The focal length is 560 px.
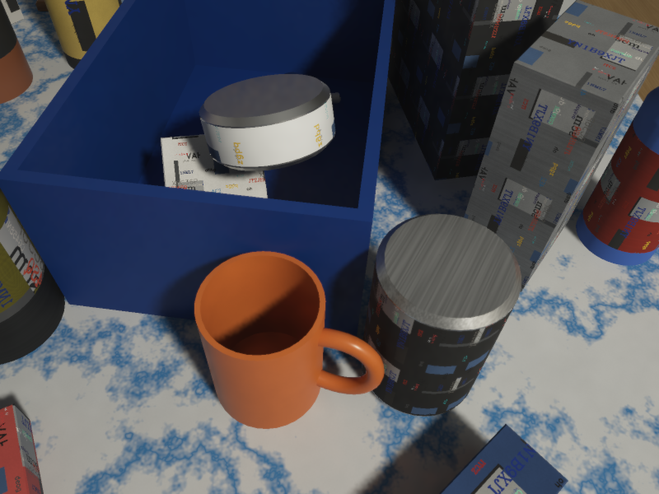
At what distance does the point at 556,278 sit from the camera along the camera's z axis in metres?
0.417

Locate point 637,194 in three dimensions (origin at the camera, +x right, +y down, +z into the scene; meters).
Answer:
(0.208, -0.035, 0.380)

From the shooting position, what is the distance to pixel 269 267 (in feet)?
1.053

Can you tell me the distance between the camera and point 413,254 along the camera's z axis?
0.286 m

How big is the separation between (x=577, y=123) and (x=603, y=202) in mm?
131

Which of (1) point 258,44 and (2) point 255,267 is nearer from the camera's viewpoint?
(2) point 255,267

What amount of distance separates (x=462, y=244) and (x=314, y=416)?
0.464 feet

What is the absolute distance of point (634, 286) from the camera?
415mm

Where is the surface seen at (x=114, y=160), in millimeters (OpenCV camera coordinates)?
(-159, -63, 414)

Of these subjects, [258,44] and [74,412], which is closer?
[74,412]

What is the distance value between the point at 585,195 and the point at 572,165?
17.5 centimetres

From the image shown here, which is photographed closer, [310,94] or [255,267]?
[255,267]

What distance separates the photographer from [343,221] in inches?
11.33

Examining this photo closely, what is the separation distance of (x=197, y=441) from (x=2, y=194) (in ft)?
0.585

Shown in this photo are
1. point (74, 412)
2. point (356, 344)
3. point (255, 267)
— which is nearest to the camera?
point (356, 344)

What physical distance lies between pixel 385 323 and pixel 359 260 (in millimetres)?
40

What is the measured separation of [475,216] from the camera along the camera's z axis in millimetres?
389

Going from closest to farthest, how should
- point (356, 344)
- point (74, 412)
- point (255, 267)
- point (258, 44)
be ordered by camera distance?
point (356, 344), point (255, 267), point (74, 412), point (258, 44)

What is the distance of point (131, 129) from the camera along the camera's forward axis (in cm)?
43.7

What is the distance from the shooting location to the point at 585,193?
475mm

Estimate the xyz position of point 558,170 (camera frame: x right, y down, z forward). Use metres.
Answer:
(0.133, -0.044, 0.325)

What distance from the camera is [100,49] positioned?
37.5cm

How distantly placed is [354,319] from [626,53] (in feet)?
0.712
